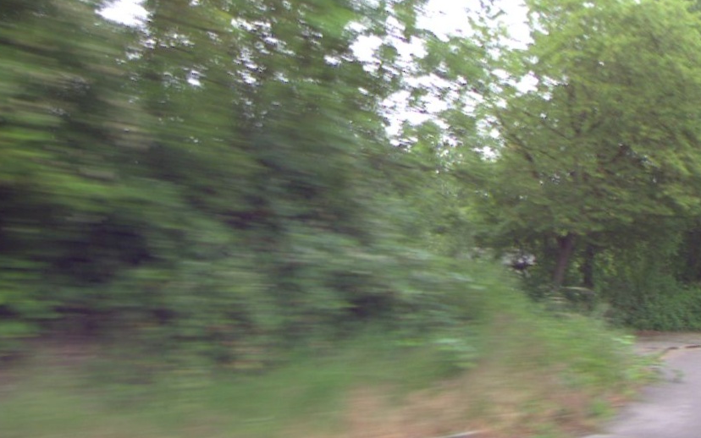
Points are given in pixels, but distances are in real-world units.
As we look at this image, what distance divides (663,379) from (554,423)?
173 inches

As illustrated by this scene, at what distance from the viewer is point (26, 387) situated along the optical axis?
5663mm

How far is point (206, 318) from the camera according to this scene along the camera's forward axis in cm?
706

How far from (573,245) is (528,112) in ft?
19.7

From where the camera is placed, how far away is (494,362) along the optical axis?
8.50m

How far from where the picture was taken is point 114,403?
613cm

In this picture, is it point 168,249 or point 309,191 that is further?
point 309,191

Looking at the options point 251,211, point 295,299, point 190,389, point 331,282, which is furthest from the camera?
point 251,211

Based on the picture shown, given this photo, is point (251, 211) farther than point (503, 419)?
Yes

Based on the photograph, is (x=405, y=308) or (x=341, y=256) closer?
(x=341, y=256)

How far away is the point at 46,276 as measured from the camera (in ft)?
21.8

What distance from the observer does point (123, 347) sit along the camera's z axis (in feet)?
22.0

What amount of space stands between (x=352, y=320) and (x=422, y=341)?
3.64ft

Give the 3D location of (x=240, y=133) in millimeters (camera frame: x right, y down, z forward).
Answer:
(-1205, -889, 9121)

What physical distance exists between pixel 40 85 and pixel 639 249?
1332 inches

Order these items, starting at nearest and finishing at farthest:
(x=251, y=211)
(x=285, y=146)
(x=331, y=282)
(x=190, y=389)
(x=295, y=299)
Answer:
(x=190, y=389)
(x=295, y=299)
(x=331, y=282)
(x=251, y=211)
(x=285, y=146)

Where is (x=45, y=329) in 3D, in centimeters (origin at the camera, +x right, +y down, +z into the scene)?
(-250, 87, 662)

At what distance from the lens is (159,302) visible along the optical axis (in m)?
6.76

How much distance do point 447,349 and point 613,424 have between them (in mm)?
1987

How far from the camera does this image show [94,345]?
21.6 ft

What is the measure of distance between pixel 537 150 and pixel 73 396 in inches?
936

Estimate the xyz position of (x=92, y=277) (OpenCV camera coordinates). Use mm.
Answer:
(-2218, 483, 7010)

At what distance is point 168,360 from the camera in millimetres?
6482
